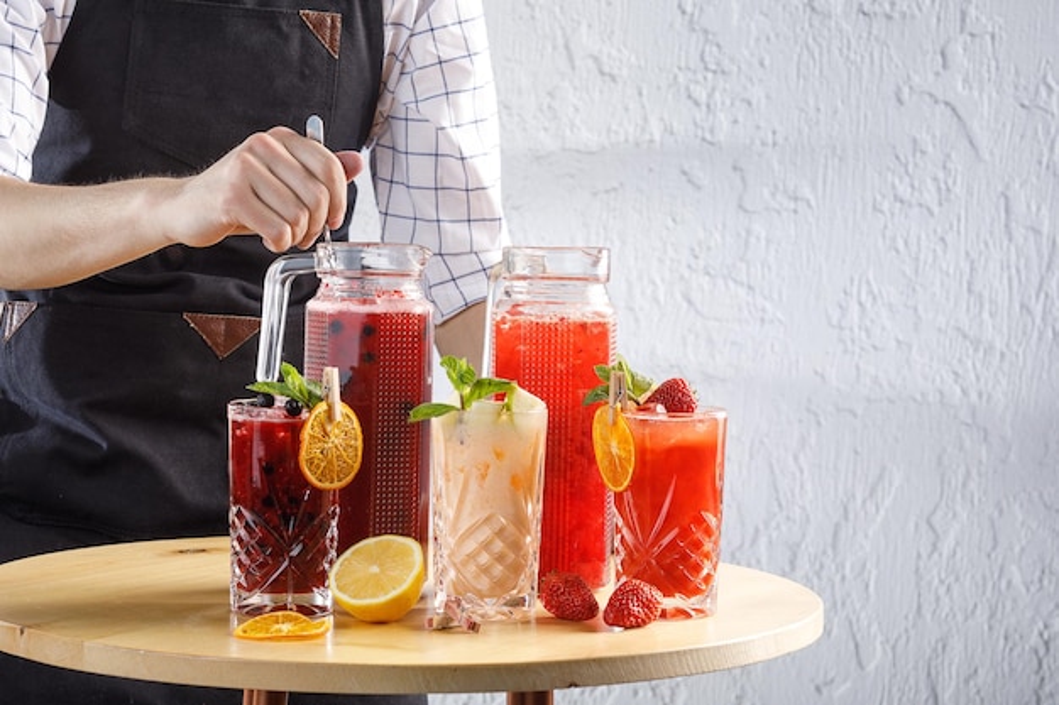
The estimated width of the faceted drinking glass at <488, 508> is 0.07 m.
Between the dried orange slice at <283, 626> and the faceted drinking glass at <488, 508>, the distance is 0.17 m.
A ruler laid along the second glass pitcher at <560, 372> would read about 0.25 m.
